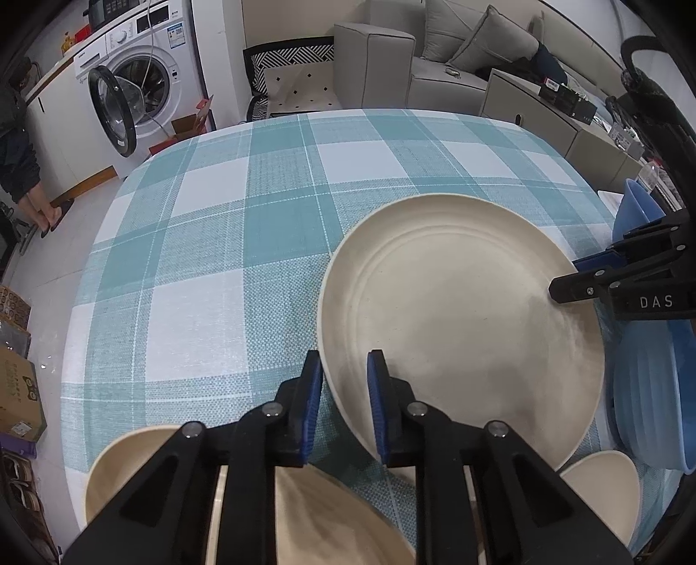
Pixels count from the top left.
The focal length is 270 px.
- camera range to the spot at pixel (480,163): 25.8 centimeters
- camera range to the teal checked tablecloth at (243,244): 18.6 centimeters
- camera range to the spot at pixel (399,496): 10.6 centimeters
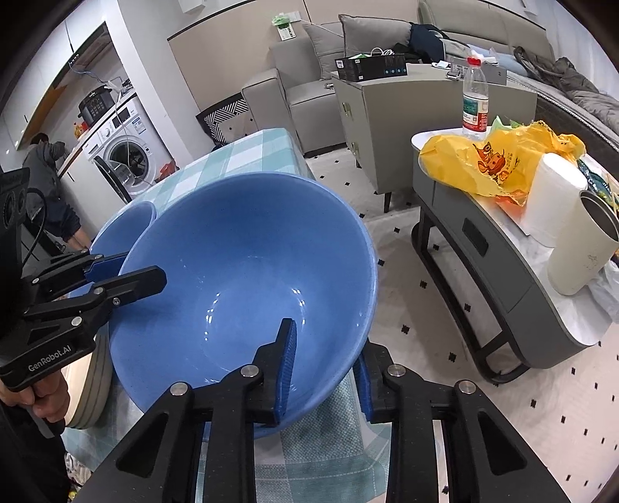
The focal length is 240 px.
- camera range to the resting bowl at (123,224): 23.1 centimeters
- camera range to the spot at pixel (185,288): 16.8 centimeters
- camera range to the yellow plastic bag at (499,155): 33.2 centimeters
